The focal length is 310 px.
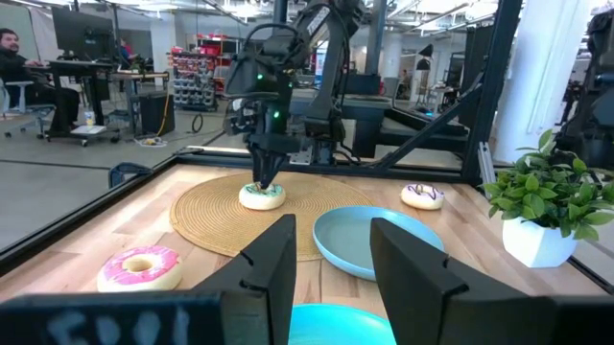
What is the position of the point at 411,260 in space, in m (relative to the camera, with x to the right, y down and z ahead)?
(0.025, 0.021, 0.076)

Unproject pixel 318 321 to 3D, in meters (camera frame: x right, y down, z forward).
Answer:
(0.008, 0.138, 0.292)

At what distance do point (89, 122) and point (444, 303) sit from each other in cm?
438.8

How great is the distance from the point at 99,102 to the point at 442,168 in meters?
4.040

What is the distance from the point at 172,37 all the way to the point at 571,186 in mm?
4794

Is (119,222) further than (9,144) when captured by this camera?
No

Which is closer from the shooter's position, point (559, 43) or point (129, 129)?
point (559, 43)

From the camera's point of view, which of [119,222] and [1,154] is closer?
[119,222]

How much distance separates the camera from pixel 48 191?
7.419 feet

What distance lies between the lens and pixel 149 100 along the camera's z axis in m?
3.603

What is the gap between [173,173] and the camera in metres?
0.699

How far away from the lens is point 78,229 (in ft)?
1.478

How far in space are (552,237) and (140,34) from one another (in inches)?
195.15

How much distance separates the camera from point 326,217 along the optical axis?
48.6 cm

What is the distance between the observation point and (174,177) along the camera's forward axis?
2.208 feet

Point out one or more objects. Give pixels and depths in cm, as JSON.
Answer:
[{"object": "donut", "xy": [263, 197], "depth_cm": 54.0}]

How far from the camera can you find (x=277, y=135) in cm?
50.6

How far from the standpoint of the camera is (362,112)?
6.065 feet
